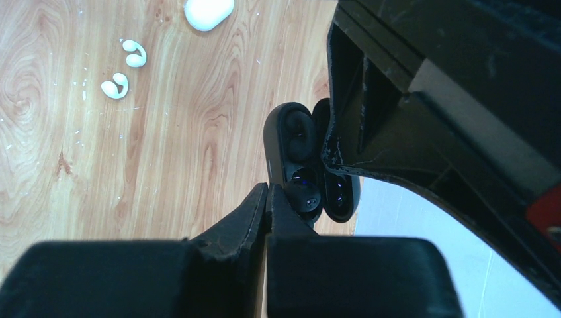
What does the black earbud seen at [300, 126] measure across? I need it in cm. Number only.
1.4

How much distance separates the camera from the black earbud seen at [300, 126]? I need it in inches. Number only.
5.9

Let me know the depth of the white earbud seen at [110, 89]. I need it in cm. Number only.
29.6

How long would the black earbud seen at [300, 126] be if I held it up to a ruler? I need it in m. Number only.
0.026

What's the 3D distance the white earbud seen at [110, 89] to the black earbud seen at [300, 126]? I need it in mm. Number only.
245

